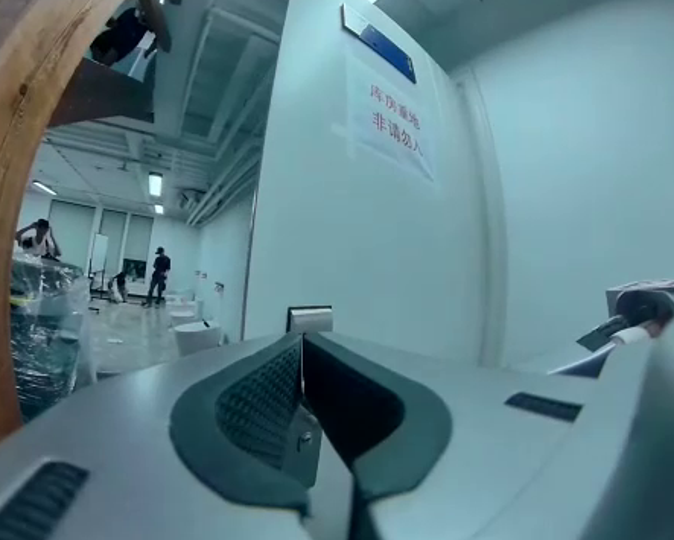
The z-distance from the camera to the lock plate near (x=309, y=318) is 32 cm.
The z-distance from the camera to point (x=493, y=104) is 74 cm.
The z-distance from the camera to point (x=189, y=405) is 5 cm.
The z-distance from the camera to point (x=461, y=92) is 82 cm.
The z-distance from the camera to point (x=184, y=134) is 169 cm.
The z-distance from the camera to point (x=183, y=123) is 162 cm.
